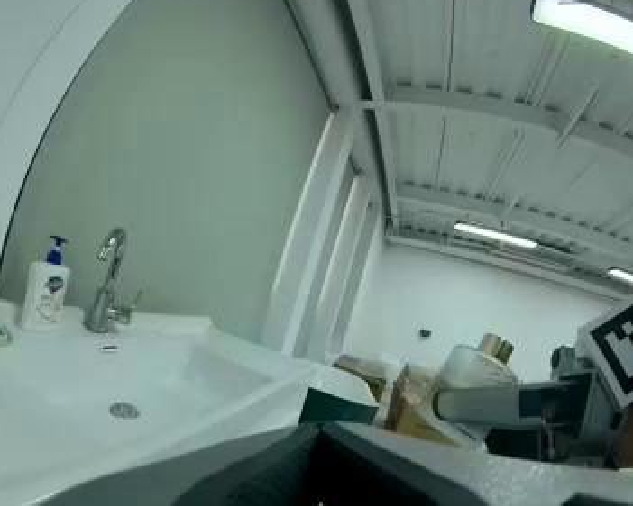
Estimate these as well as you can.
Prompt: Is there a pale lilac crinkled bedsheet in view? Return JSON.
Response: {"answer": false}

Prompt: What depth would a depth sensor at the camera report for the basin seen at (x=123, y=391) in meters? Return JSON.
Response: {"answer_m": 0.54}

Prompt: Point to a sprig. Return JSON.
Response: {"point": null}

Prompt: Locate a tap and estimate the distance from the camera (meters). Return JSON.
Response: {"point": [107, 283], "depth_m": 0.57}

